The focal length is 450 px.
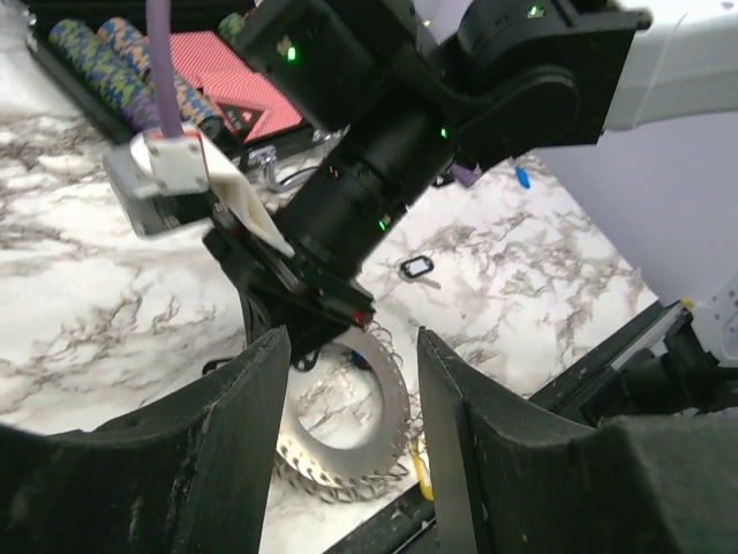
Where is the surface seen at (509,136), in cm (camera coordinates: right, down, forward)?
(6.3, -6.7, 20.8)

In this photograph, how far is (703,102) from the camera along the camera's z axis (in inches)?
8.18

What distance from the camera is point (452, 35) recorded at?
0.243 meters

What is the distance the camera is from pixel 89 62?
1.296 ft

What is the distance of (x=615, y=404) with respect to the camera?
516mm

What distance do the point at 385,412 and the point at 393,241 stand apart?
8.15 inches

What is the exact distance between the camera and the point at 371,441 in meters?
0.360

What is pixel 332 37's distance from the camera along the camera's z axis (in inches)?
7.63

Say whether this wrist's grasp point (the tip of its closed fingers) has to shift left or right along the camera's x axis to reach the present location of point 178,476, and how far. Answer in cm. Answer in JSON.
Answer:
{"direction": "left", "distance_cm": 2.1}

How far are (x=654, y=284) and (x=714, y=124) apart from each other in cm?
26.3

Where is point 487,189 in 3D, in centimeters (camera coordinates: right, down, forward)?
(17.0, -13.6, 66.5)

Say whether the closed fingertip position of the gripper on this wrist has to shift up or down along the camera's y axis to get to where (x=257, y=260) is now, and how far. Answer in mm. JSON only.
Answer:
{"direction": "up", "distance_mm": 30}

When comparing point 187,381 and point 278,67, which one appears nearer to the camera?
point 278,67

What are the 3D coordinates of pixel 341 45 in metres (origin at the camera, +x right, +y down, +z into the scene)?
(-0.013, -0.104, 0.197)

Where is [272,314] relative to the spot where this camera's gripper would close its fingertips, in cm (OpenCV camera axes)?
(-4.9, -0.1, 10.4)

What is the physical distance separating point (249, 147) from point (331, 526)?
336 millimetres

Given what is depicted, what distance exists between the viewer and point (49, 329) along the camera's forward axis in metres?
0.303

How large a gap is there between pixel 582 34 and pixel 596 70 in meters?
0.018

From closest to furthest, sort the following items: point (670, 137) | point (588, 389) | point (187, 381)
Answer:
point (187, 381)
point (588, 389)
point (670, 137)

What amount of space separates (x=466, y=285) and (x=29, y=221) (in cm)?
41.6

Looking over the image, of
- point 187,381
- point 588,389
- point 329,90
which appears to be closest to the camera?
point 329,90

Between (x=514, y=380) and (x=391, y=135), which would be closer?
(x=391, y=135)

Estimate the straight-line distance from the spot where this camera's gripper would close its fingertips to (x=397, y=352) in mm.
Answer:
281

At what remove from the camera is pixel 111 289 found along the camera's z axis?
33.7 centimetres

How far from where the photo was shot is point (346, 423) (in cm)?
36.3

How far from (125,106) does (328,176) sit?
259 mm

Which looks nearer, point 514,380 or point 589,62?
point 589,62
